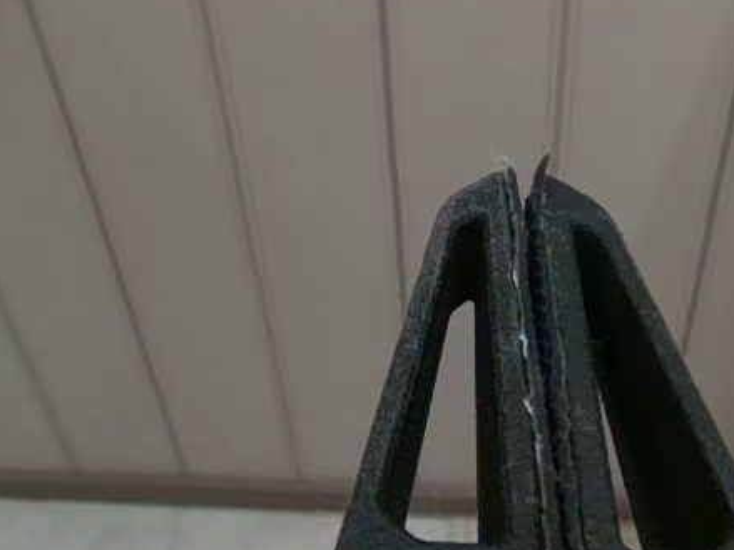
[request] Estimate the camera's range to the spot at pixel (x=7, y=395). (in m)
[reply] 1.034 meters
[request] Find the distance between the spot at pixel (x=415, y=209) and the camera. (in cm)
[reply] 81.6 centimeters
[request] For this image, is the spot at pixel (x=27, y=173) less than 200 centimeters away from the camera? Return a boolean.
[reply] True
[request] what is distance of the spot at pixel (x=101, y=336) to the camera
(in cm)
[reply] 95.5 centimeters
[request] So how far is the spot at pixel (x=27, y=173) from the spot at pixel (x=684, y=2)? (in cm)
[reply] 49.1 centimeters
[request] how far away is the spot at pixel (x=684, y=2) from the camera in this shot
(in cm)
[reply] 66.1 centimeters
